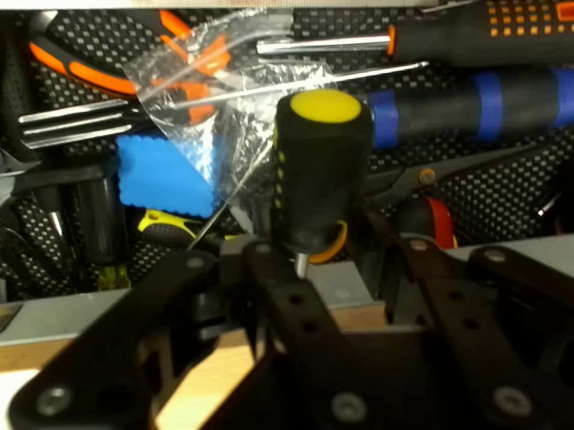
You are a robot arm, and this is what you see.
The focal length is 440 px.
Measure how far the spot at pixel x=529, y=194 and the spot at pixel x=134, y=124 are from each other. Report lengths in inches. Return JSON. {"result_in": 11.8}
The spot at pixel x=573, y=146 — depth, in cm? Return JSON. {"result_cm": 33.9}
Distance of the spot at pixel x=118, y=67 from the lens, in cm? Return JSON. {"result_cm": 29.1}
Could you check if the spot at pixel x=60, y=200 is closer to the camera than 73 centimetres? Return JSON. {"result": true}
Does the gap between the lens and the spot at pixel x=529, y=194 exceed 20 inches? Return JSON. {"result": false}
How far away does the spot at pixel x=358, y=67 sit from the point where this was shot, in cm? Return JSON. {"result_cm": 30.4}
